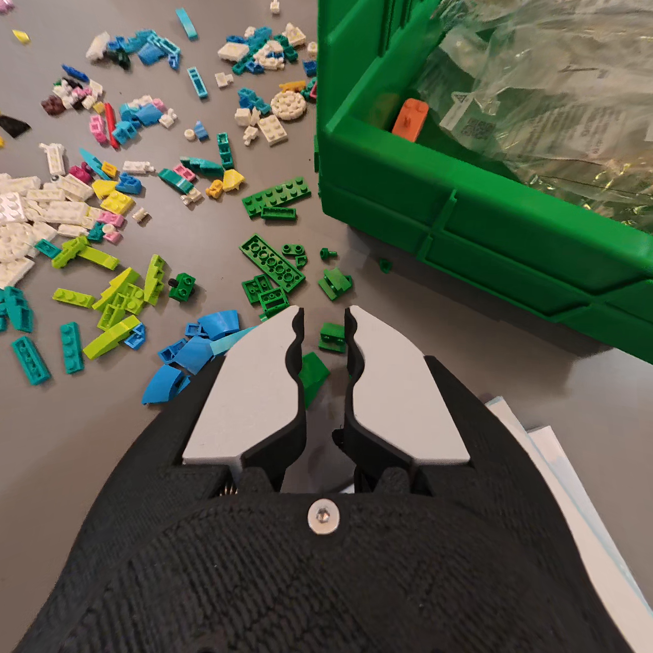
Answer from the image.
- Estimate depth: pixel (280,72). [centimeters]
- The camera is 23.8 cm from pixel (280,72).
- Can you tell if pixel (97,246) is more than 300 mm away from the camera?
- no
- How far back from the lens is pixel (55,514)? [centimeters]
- It's about 14.3 cm away.
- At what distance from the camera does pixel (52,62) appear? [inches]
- 9.6 in from the camera.
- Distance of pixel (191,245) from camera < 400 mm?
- yes
